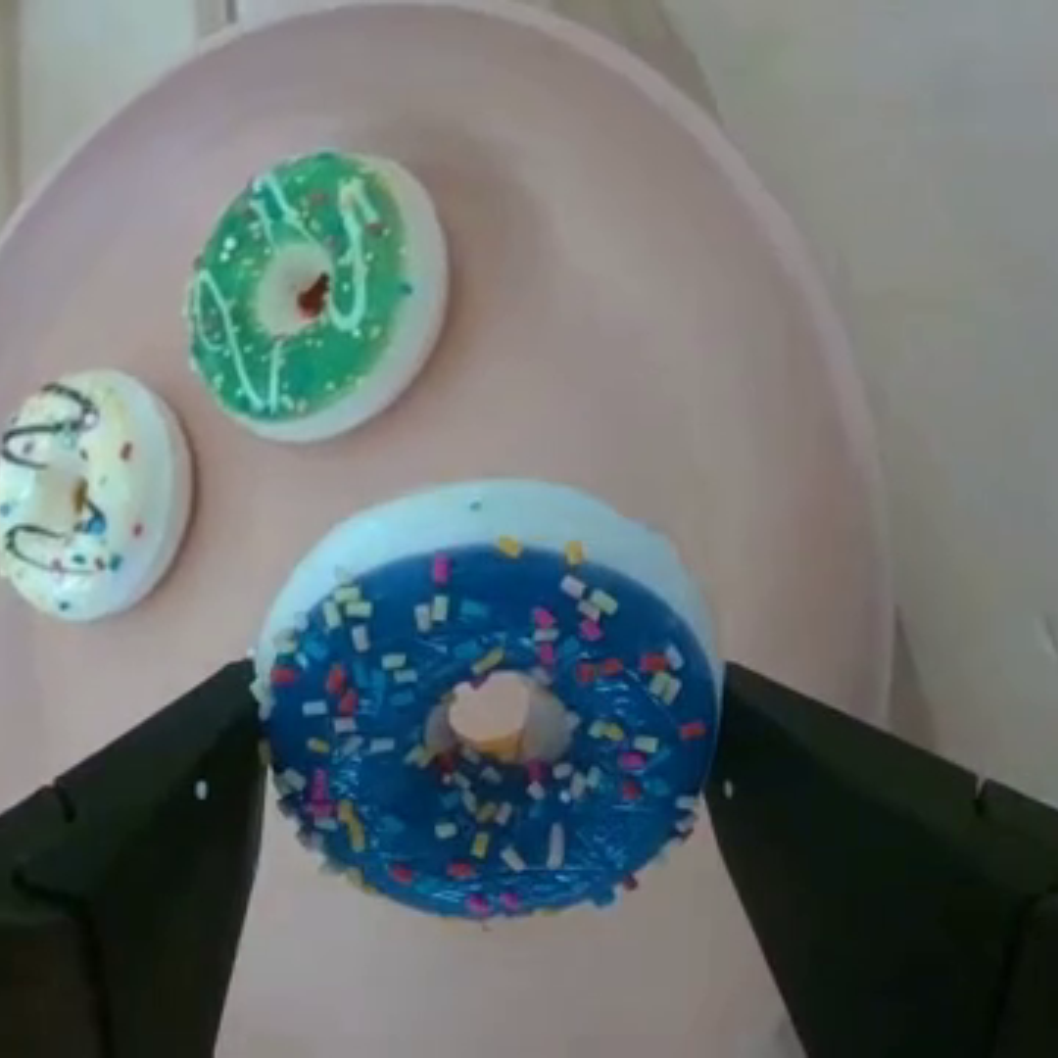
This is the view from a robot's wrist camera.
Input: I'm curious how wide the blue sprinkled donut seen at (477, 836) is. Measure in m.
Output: 0.043 m.
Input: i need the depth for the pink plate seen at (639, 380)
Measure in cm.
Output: 13.1 cm.
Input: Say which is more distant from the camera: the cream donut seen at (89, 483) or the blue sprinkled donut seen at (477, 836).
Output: The cream donut.
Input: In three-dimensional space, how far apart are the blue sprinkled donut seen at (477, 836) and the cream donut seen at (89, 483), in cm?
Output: 11.1 cm.
